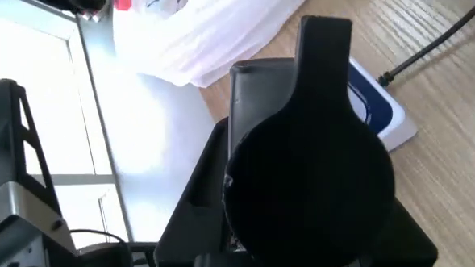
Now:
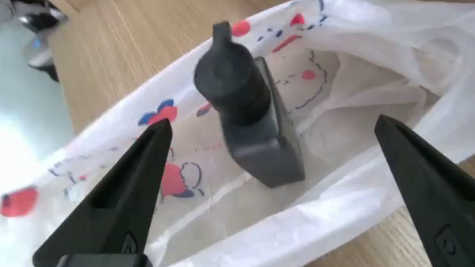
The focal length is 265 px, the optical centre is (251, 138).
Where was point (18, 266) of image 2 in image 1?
[136, 32]
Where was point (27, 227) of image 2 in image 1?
[136, 16]
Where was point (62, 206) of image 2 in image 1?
[152, 9]
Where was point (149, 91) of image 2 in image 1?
out of view
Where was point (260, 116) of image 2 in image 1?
out of view
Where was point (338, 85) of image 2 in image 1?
out of view
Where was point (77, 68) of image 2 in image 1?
out of view
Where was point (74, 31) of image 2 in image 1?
out of view
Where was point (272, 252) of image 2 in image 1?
out of view
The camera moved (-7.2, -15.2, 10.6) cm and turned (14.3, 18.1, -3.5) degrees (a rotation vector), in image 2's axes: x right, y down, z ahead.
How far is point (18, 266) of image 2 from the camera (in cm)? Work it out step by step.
Match in image 1: (136, 32)
Lens distortion: small
Corrected for the turn = (136, 32) rotated by (-14.3, -18.1, 3.5) degrees = (37, 80)
Parallax in y = 80 - 266 = -186 px
Pixels from centre = 80 - 138 = -58 px
Depth = (focal length · move down - pixels from centre · move ahead) / parallax = (265 · (-15.2) - (-58) · 10.6) / (-186) = (-4028 - (-614.8)) / (-186) = -3413.2 / (-186) = 18.4 cm
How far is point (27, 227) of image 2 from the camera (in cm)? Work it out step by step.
Match in image 1: (136, 16)
Lens distortion: small
Corrected for the turn = (136, 16) rotated by (-14.3, -18.1, 3.5) degrees = (41, 63)
Parallax in y = 63 - 227 = -164 px
Pixels from centre = 63 - 138 = -75 px
Depth = (focal length · move down - pixels from centre · move ahead) / parallax = (265 · (-15.2) - (-75) · 10.6) / (-164) = (-4028 - (-795)) / (-164) = -3233 / (-164) = 19.7 cm
